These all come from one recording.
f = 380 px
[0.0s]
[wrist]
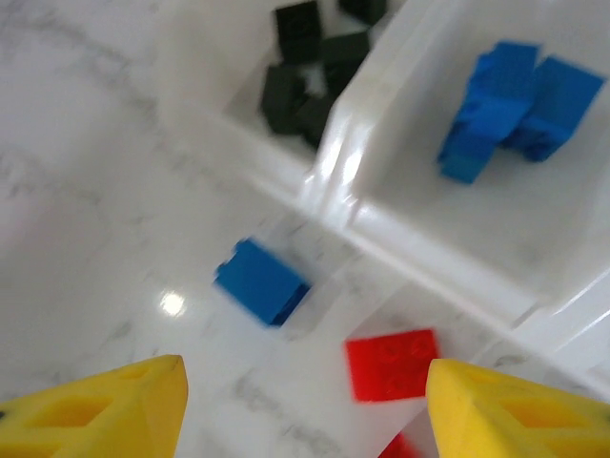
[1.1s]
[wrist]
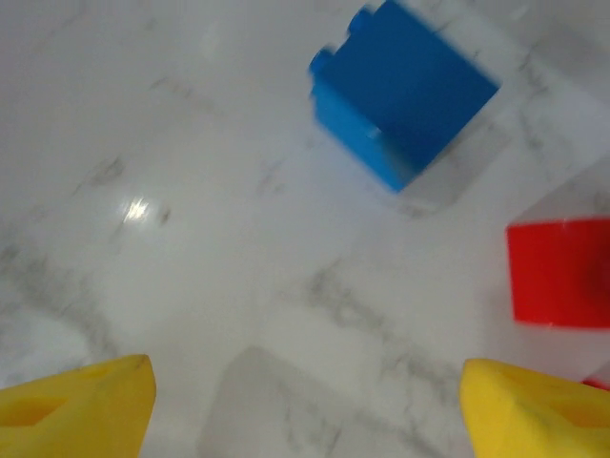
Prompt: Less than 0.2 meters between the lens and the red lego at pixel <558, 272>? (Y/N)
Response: Y

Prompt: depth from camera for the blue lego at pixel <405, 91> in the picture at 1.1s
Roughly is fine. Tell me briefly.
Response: 0.10 meters.

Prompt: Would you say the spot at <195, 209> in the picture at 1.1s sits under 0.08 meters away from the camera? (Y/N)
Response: N

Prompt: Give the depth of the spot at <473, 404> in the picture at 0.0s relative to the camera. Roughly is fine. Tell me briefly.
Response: It's about 0.07 meters away.

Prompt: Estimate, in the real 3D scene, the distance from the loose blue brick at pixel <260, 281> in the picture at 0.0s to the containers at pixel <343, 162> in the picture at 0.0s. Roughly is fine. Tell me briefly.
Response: approx 0.07 meters

